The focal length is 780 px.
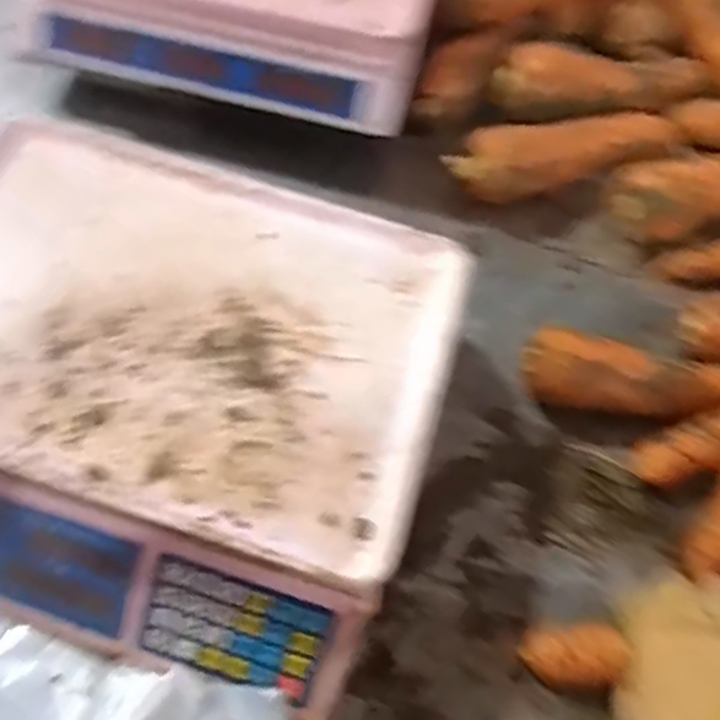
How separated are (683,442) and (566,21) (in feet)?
1.421

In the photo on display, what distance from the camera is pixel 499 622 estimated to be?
1.846 feet

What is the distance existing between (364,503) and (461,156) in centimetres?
33.9

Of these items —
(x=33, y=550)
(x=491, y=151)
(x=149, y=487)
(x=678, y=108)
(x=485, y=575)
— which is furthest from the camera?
(x=678, y=108)

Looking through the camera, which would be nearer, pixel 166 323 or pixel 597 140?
pixel 166 323

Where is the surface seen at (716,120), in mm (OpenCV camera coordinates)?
(309, -212, 729)

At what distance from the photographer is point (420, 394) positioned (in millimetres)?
473

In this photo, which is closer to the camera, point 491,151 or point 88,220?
point 88,220

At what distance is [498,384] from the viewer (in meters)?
0.617

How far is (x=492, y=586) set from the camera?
572mm

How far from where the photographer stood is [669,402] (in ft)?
1.965

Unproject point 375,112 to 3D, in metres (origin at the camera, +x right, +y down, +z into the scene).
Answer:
(0.011, -0.205, 0.648)

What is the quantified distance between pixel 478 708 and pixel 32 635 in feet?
0.985

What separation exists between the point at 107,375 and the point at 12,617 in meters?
0.181

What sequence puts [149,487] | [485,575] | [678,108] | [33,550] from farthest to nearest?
[678,108] → [485,575] → [33,550] → [149,487]

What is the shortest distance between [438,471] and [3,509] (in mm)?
306

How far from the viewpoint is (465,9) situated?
0.716 metres

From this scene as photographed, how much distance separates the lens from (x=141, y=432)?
448 mm

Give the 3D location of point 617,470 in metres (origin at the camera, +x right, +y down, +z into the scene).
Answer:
(0.185, 0.080, 0.608)

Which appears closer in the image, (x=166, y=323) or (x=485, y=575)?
(x=166, y=323)

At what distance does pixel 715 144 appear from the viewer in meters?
0.737

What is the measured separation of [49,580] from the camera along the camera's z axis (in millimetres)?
490

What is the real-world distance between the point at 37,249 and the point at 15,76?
12.06 inches
